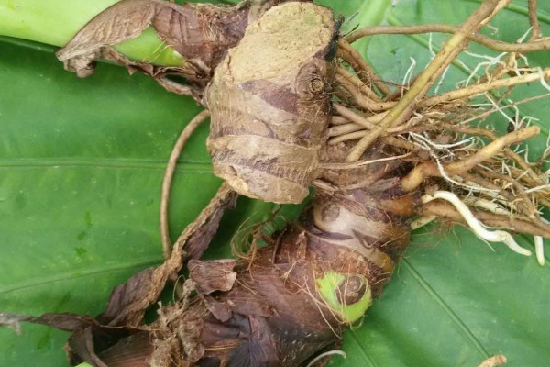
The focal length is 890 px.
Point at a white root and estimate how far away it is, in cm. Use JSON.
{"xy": [477, 223], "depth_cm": 40.1}
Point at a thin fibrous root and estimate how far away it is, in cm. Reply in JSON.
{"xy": [170, 175], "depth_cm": 45.2}
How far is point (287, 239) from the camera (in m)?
0.428
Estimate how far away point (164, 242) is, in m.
0.450
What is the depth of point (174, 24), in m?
0.406
